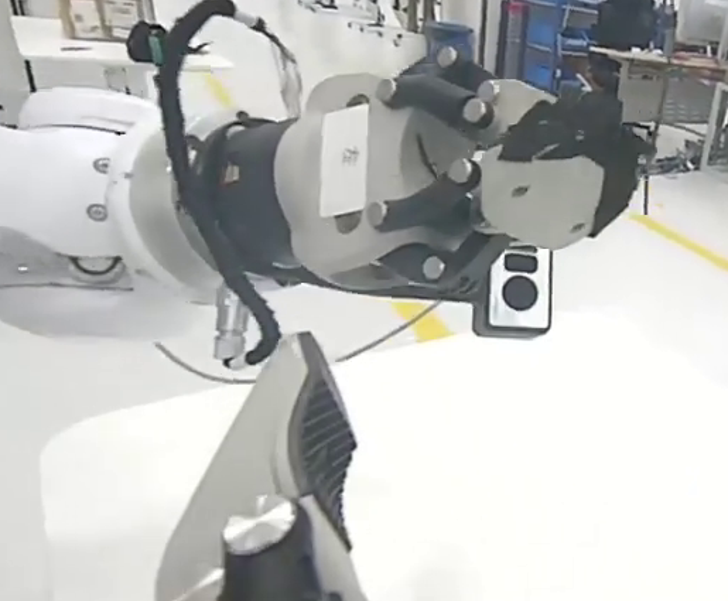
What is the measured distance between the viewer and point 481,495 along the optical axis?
538mm

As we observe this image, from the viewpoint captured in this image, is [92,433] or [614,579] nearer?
[614,579]

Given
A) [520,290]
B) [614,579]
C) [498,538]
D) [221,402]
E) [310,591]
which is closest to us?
[310,591]

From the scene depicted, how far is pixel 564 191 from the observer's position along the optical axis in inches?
7.32

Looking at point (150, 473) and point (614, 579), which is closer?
point (614, 579)

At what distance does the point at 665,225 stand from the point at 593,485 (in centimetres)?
288.8

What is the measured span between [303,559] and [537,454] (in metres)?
0.527

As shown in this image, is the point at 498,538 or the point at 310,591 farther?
the point at 498,538

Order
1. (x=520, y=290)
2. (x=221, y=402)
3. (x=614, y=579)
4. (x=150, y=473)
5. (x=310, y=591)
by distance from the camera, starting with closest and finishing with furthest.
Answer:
1. (x=310, y=591)
2. (x=520, y=290)
3. (x=614, y=579)
4. (x=150, y=473)
5. (x=221, y=402)

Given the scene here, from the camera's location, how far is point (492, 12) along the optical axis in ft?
16.444

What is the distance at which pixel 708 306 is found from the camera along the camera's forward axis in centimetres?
227.2

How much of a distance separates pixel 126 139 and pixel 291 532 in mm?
242

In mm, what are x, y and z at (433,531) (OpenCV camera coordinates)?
(56, 180, 512)

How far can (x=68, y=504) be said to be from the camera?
1.886 feet

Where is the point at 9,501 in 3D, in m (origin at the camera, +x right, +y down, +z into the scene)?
(-0.623, 0.393, 1.626)

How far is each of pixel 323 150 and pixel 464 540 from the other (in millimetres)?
361

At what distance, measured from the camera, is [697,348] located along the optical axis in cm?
201.6

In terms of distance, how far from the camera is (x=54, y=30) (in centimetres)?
286.5

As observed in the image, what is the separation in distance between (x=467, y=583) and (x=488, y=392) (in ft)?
0.769

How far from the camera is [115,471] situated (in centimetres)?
60.4

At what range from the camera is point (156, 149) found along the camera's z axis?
0.292 meters

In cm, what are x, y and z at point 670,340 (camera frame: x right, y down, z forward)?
(107.3, 14.9, 207.9)

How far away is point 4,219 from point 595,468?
44.4 cm
